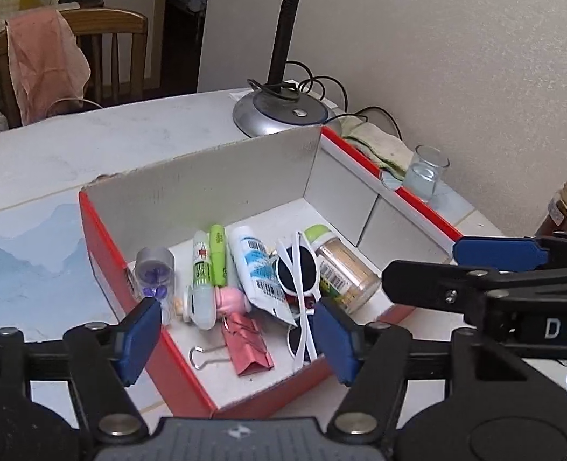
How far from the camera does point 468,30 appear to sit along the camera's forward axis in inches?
22.70

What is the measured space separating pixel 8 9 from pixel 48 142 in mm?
2215

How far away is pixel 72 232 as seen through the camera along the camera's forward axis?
407 millimetres

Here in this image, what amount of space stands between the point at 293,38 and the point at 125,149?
0.55m

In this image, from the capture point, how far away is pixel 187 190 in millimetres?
390

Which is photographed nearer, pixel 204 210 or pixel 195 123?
pixel 204 210

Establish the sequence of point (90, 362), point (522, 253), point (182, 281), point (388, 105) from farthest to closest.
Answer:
1. point (388, 105)
2. point (182, 281)
3. point (522, 253)
4. point (90, 362)

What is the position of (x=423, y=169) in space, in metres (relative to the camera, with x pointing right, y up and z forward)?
(0.201, 0.085, 0.548)

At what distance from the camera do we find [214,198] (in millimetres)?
423

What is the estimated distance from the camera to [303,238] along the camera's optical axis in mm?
369

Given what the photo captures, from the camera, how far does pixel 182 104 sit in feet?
2.17

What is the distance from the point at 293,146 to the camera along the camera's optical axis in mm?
455

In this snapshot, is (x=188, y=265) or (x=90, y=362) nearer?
(x=90, y=362)

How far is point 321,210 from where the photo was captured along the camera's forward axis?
0.51m

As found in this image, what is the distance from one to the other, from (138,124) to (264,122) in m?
0.20

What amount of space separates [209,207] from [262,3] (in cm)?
73.7

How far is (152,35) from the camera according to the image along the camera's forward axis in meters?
2.04

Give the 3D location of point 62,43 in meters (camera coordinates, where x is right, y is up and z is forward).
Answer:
(-0.611, 0.525, 0.920)

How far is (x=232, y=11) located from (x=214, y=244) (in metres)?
0.87

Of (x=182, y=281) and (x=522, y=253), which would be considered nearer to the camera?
(x=522, y=253)

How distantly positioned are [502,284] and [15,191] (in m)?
0.52

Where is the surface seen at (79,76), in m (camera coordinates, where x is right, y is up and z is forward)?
(-0.596, 0.456, 1.018)

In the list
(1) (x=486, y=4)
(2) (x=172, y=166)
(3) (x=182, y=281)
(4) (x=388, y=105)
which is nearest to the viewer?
(2) (x=172, y=166)
